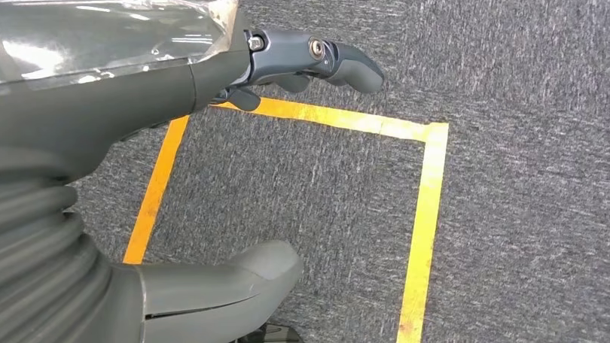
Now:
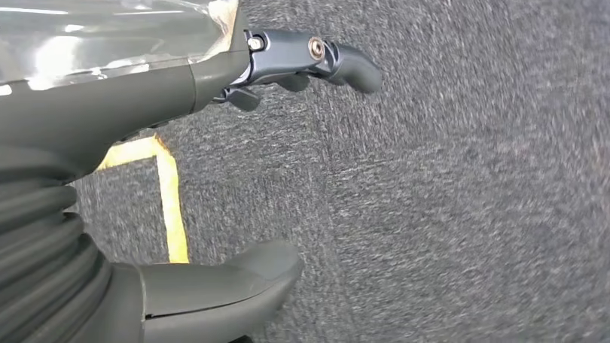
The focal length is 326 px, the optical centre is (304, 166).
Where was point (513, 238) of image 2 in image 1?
out of view
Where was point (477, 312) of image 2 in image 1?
out of view
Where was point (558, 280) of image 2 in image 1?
out of view
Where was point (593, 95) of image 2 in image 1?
out of view
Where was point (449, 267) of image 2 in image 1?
out of view
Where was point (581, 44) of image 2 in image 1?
out of view
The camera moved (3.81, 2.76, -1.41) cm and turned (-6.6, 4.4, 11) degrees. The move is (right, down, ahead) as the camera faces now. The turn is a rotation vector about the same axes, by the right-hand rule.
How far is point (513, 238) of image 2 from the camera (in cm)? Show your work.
Same point in image 1: out of view, so can't triangulate
Estimated depth ≈ 39.8 cm
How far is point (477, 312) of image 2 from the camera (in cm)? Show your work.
Same point in image 1: out of view, so can't triangulate
Estimated depth ≈ 38.4 cm
